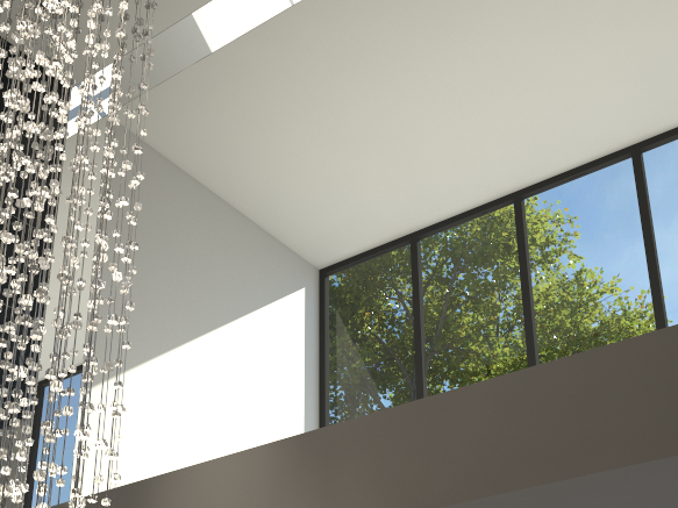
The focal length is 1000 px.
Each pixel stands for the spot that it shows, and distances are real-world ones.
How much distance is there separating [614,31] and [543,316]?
1817mm

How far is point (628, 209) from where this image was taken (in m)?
6.86

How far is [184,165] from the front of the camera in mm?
7181

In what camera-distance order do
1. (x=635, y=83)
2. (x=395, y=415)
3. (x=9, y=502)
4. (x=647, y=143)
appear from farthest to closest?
(x=647, y=143) → (x=635, y=83) → (x=9, y=502) → (x=395, y=415)

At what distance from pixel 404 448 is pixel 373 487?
0.21 metres

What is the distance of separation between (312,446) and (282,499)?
0.90 feet

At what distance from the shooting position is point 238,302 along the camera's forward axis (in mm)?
7237

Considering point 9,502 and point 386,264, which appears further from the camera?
point 386,264

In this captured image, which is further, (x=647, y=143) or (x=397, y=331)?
(x=397, y=331)

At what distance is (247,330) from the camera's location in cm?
720

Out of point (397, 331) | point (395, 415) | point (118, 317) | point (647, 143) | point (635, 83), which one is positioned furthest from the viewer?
point (397, 331)

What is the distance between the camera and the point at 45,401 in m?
5.42

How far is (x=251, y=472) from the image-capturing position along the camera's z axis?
4605 mm

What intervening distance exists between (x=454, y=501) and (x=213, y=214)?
3.91m

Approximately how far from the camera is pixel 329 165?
7.20m

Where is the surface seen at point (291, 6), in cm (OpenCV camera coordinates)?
(-28, -139, 615)

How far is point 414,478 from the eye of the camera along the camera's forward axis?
4057mm

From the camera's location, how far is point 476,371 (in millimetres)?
6974

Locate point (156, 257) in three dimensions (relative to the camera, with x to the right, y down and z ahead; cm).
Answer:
(-119, 3, 665)

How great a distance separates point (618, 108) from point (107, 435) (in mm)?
3828

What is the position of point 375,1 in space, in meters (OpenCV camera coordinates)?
(0.20, -1.38, 6.00)

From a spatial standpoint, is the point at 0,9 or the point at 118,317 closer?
the point at 118,317

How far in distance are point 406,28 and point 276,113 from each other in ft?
3.48
